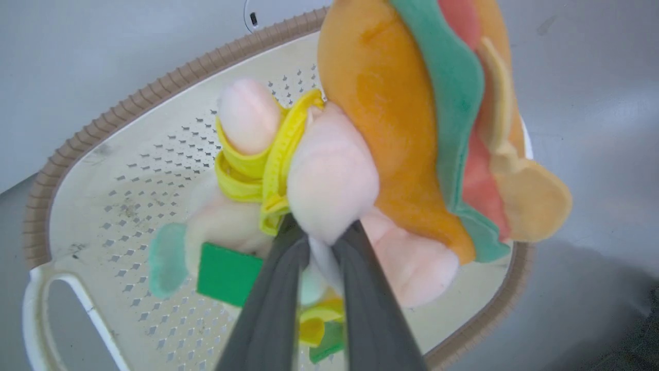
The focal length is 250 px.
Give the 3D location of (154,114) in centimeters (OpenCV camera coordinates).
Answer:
(-11.5, -4.4, 16.6)

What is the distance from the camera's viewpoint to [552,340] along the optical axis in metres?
0.321

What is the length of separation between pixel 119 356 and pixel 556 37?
23.50 inches

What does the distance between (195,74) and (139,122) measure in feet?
0.166

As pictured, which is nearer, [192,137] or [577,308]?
[192,137]

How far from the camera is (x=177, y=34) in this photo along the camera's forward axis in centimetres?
19.4

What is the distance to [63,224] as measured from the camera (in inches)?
6.43

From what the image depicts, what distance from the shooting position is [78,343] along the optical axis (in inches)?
6.08

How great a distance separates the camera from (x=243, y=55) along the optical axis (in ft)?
0.527

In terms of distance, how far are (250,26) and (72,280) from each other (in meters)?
0.237

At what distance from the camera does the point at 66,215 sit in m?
0.165

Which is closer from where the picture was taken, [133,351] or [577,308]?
[133,351]

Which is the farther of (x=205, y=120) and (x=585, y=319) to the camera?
(x=585, y=319)

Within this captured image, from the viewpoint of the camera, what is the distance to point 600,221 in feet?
1.077

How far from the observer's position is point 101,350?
6.50 inches

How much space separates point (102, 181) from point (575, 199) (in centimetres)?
53.0

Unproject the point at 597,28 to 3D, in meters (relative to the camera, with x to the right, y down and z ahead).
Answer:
(0.394, -0.222, 0.336)

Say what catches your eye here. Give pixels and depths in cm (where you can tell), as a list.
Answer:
- plush toy (402,129)
- basket (135,105): 15.7 cm
